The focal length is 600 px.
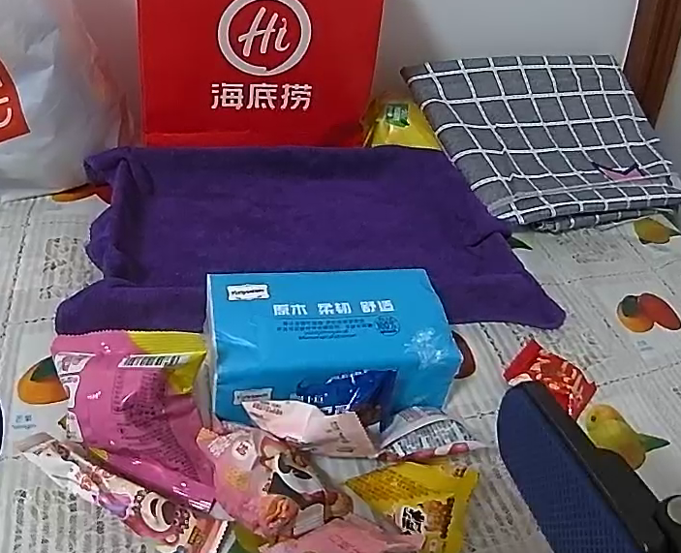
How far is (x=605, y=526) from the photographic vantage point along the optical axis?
7.7cm

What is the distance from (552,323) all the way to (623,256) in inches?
6.84

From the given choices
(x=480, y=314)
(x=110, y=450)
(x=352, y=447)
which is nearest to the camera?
(x=110, y=450)

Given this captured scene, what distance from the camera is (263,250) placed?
50.3 cm

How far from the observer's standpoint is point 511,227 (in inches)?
22.01

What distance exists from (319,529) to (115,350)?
0.486 feet

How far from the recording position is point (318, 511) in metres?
0.300

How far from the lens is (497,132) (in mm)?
637

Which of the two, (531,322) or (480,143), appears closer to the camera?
(531,322)

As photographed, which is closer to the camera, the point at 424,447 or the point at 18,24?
the point at 424,447

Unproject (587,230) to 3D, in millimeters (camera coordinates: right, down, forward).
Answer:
(271, -44, 611)

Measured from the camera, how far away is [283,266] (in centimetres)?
48.8

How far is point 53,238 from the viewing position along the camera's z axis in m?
0.470

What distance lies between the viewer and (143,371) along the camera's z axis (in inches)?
11.87

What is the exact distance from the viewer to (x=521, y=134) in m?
0.648

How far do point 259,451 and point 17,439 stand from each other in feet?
0.514

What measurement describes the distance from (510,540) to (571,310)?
240 millimetres

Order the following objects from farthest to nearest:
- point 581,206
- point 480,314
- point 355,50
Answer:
point 581,206 → point 355,50 → point 480,314

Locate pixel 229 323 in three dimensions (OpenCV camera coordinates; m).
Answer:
(-0.067, 0.029, 0.355)

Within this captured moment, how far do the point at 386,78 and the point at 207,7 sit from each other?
0.289m

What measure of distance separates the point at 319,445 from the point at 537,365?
18.2cm

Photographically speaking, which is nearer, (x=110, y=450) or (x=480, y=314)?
(x=110, y=450)

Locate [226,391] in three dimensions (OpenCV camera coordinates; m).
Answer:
(-0.065, 0.068, 0.339)
